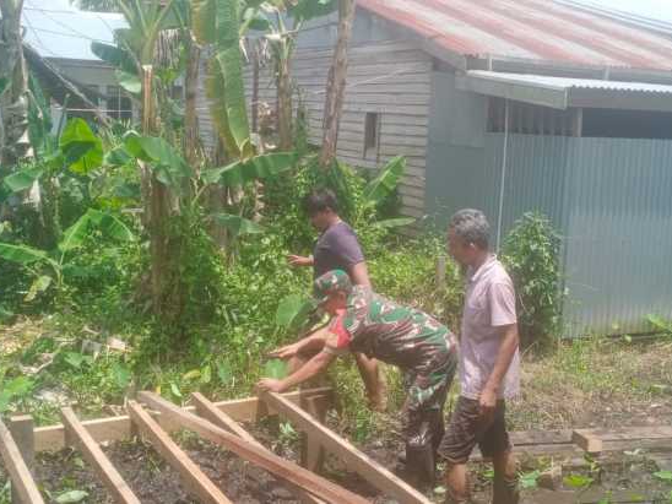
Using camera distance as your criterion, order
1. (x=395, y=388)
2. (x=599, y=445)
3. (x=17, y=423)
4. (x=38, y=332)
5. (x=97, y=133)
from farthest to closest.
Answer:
1. (x=97, y=133)
2. (x=38, y=332)
3. (x=395, y=388)
4. (x=599, y=445)
5. (x=17, y=423)

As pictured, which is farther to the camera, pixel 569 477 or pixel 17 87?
pixel 17 87

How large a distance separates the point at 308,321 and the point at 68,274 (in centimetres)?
253

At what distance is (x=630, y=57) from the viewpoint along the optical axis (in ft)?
33.1

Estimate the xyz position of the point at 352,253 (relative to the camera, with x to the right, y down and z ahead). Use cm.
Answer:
(12, 1, 625)

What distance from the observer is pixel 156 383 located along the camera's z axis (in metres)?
6.70

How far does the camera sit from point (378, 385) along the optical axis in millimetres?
6387

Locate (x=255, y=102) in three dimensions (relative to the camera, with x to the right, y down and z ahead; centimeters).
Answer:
(-102, -191, 1129)

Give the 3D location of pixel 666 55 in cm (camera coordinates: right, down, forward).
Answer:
(407, -242, 1070)

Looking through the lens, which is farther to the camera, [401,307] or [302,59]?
[302,59]

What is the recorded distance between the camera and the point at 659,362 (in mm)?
8433

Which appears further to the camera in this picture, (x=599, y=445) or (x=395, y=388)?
(x=395, y=388)

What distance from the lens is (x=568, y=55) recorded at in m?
9.58

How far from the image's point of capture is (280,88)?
377 inches

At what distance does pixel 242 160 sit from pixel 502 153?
2.87m

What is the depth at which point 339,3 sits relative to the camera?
9460 millimetres

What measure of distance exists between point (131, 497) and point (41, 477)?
1.51 m

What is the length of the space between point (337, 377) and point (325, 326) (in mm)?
645

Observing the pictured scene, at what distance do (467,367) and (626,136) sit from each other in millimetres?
5675

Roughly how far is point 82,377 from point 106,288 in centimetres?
153

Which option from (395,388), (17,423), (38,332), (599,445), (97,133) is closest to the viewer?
(17,423)

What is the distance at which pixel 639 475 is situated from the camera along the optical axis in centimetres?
585

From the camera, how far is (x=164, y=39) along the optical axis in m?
10.1
